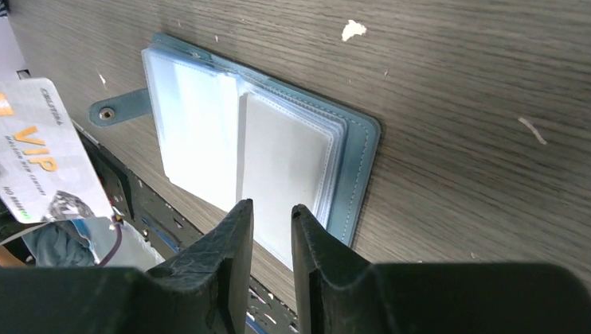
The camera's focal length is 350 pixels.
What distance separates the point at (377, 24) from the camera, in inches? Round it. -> 5 inches
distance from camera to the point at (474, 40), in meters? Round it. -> 0.10 meters
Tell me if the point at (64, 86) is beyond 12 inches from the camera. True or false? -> True
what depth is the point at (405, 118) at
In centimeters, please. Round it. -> 12 centimeters
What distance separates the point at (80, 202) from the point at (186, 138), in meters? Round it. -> 0.12 meters
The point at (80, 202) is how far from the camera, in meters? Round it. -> 0.26 meters
